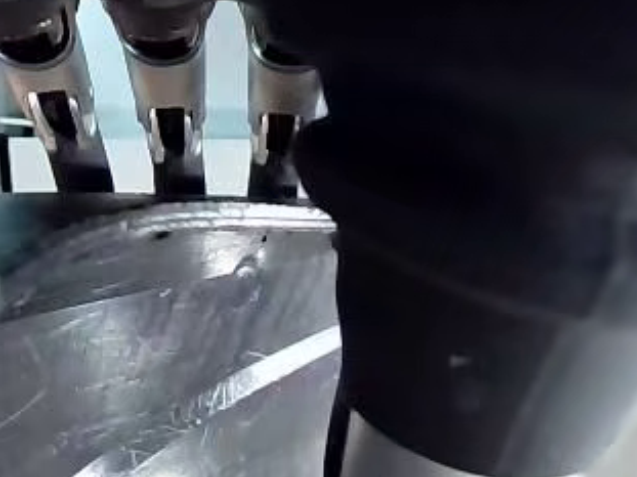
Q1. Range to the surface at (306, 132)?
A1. Looks like 2.9 in.

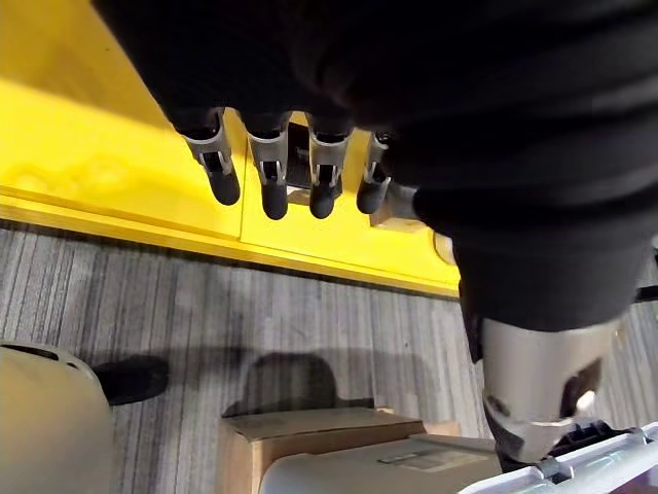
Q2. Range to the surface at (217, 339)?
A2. Looks like 22.6 in.

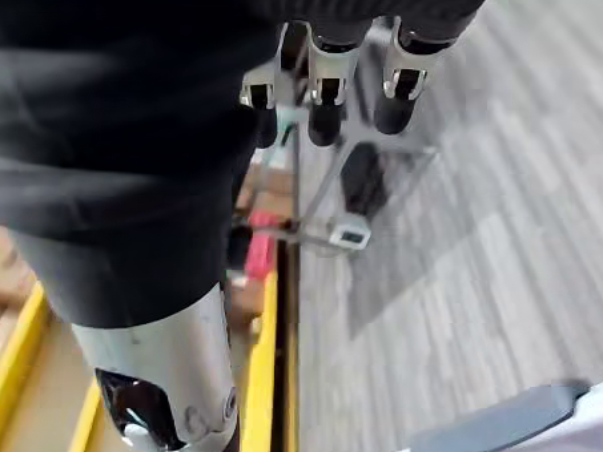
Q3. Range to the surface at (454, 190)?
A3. Looks like 49.8 in.

